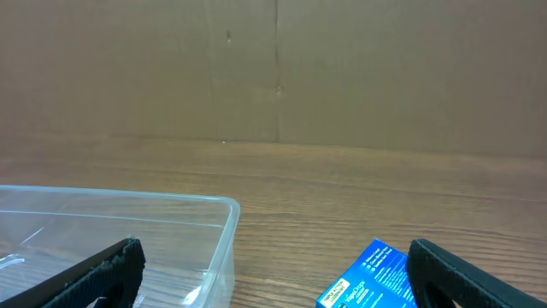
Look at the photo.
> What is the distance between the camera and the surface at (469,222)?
approximately 38.2 centimetres
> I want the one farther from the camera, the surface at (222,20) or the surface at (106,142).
the surface at (106,142)
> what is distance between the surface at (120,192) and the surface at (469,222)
approximately 45.1 centimetres
